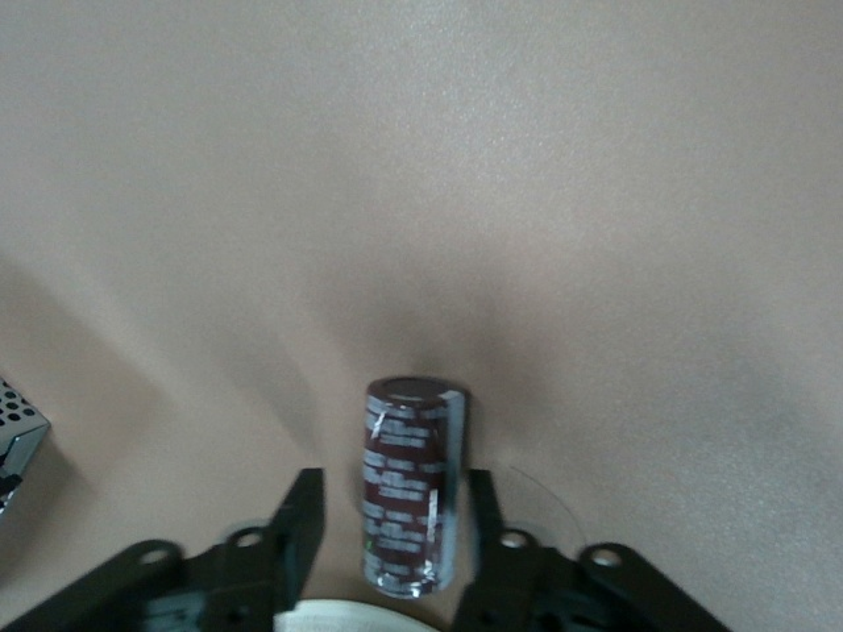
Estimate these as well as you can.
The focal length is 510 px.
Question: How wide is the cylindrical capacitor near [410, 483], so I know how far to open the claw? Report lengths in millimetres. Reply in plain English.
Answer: The cylindrical capacitor near [410, 483] is approximately 28 mm in width.

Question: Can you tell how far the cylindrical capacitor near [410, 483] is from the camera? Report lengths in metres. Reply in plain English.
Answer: The camera sees the cylindrical capacitor near [410, 483] at a depth of 0.146 m.

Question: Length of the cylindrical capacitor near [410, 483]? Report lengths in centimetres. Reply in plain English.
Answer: The longest side of the cylindrical capacitor near [410, 483] is approximately 6.6 cm.

